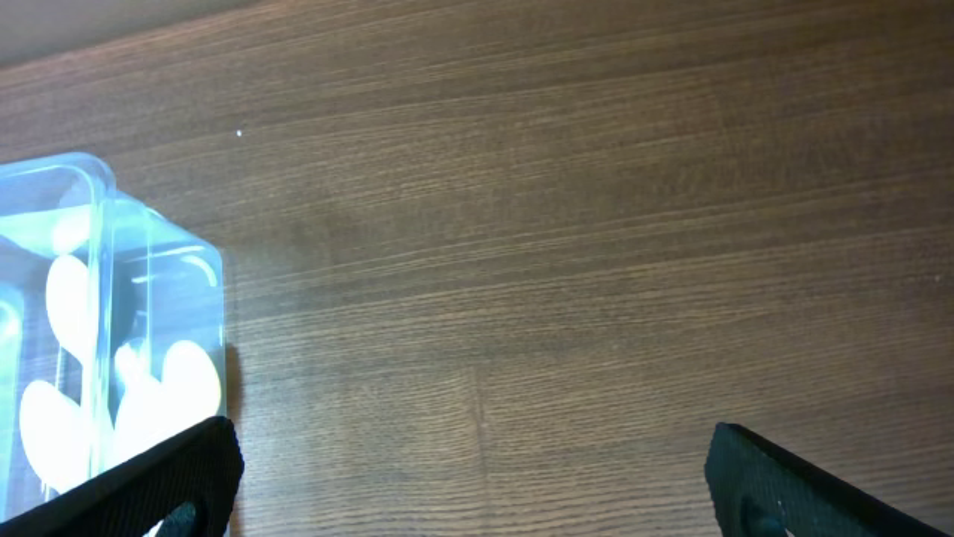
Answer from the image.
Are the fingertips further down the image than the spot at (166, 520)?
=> no
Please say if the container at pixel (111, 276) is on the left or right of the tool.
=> left
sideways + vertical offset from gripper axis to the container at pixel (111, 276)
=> 8 inches left; 2 inches down
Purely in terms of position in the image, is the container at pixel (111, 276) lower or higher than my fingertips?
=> higher
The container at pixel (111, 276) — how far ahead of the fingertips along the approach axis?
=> 7 inches
